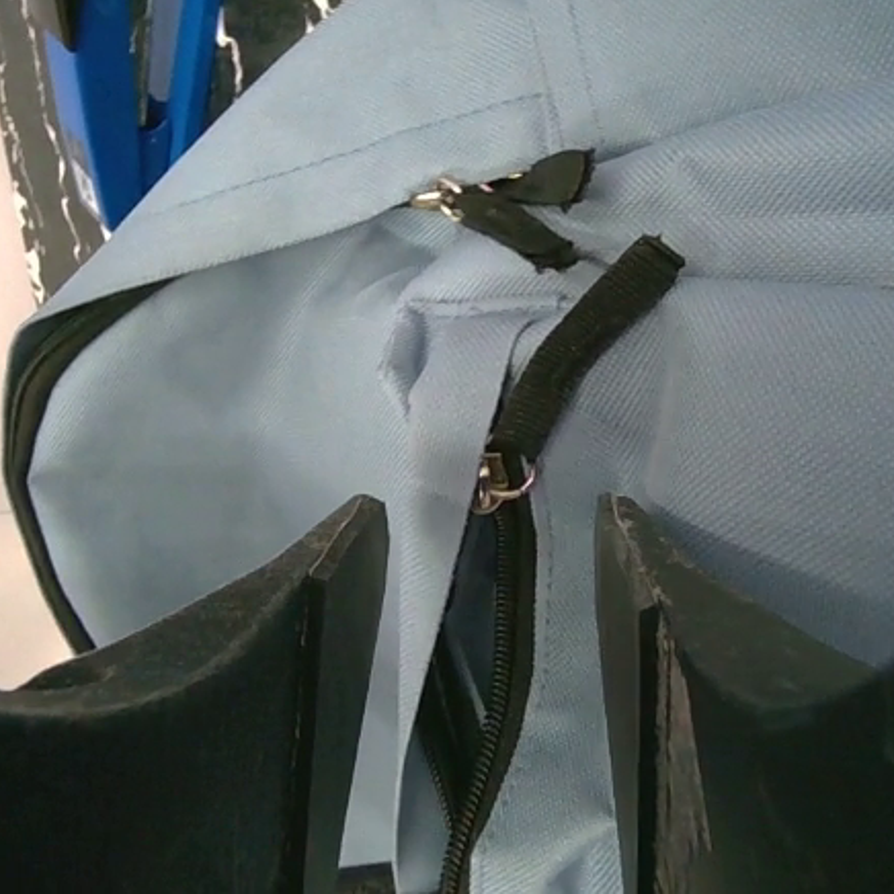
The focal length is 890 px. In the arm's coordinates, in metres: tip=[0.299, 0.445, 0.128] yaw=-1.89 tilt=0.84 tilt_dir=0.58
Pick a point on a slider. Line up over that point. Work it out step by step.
Slider: pixel (499, 478)
Where the gripper would land: (550, 480)
Gap right in the image ≈ -0.008 m
Gap up in the image ≈ -0.001 m
Image right, in the arm's axes = (cos(yaw), sin(yaw)) = (cos(-1.89), sin(-1.89)) = (-0.314, -0.949)
Image up, in the arm's axes = (-sin(yaw), cos(yaw)) = (0.949, -0.314)
Move = gap right · image right + gap up · image up = -0.008 · (-0.314, -0.949) + (-0.001) · (0.949, -0.314) = (0.002, 0.008) m
New position = tip + move = (0.299, 0.445) + (0.002, 0.008) = (0.301, 0.453) m
Distance to move = √(0.002² + 0.008²) = 0.008 m
Lined up before the move (within 0.02 m)? 0.008 < 0.02, so yes
